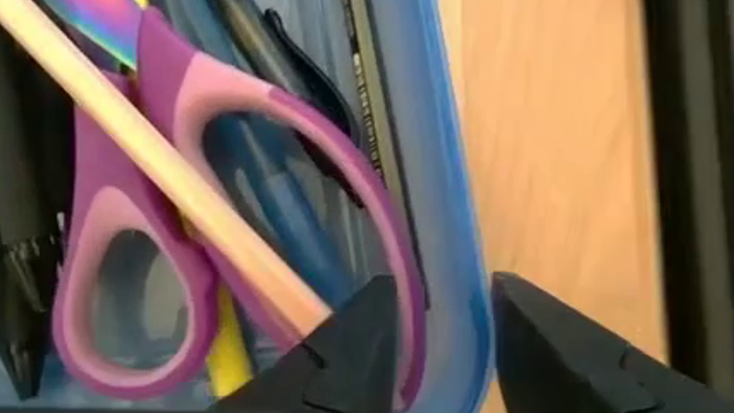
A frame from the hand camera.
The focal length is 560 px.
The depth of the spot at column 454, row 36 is 14.8 centimetres.
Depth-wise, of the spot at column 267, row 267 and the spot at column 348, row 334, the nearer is the spot at column 348, row 334.
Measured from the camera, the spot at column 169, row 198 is 11.2 centimetres away.
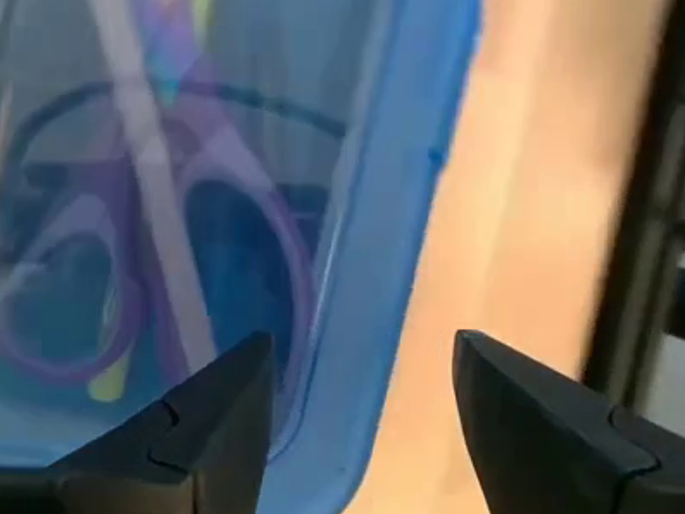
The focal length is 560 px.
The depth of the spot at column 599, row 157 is 19.0 centimetres.
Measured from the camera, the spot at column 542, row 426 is 7.3 centimetres away.
